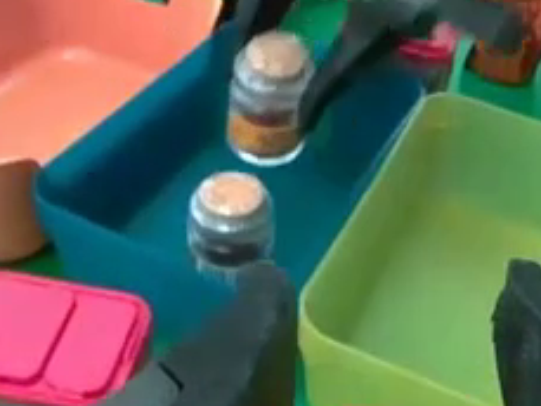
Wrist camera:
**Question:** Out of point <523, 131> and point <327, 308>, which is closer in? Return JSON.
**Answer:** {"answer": "point <327, 308>"}

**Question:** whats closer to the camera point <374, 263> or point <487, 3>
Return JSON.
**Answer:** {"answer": "point <487, 3>"}

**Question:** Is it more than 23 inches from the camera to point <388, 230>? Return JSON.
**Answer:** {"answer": false}

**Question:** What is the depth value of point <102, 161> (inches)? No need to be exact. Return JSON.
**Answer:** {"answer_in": 15}

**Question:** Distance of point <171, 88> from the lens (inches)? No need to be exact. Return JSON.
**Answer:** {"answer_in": 17}

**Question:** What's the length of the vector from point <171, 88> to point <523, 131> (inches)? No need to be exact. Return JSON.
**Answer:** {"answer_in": 8}

